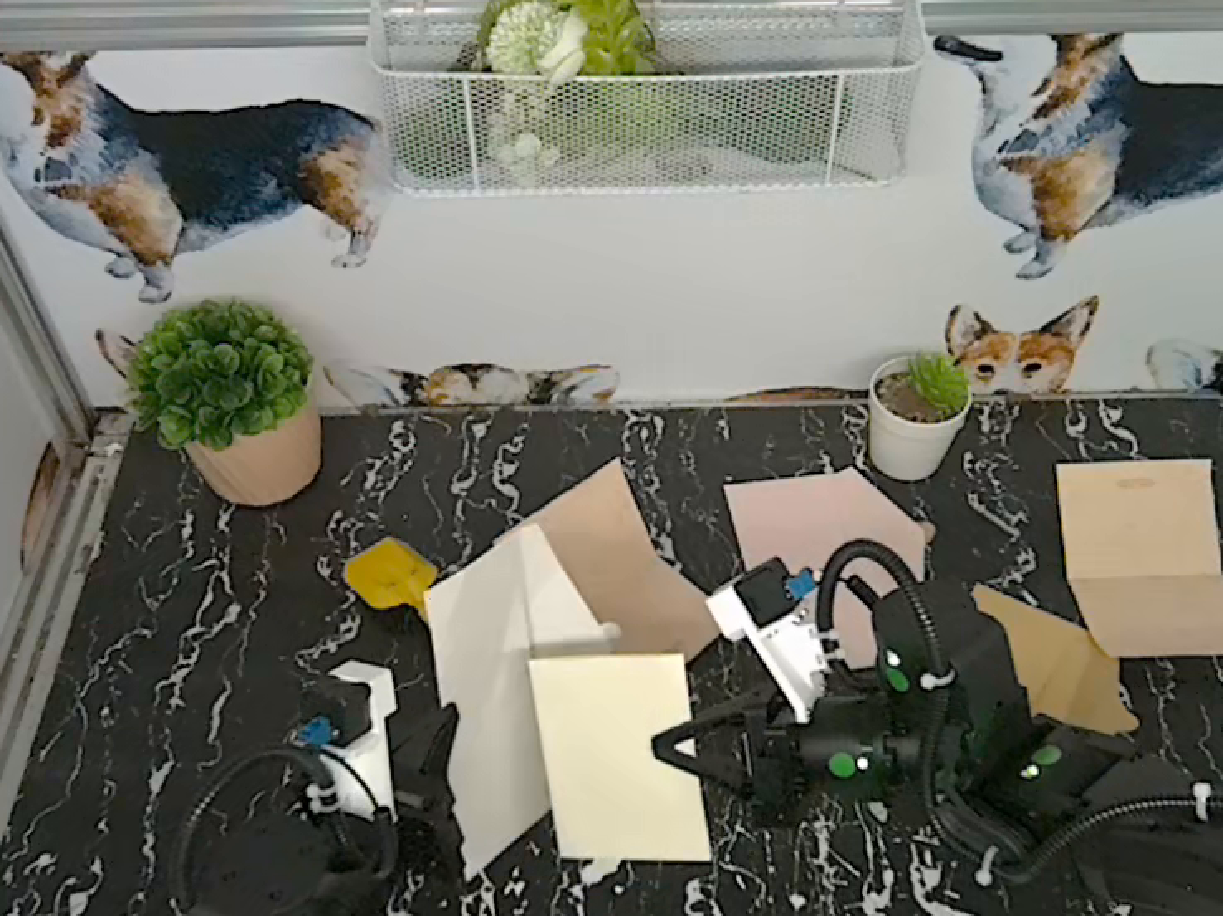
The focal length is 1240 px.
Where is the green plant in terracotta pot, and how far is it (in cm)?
(224, 385), 103.6 cm
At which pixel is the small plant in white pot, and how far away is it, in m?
(918, 401), 1.131 m
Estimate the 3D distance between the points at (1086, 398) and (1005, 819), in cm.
74.3
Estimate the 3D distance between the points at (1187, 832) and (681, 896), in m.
0.432
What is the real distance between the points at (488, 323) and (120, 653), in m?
0.457
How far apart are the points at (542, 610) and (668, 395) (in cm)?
44.2
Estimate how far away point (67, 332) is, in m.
1.197
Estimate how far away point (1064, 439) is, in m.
1.222
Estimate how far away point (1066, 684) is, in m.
1.036
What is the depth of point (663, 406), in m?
1.264
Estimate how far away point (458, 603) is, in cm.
79.9
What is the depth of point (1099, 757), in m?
0.641
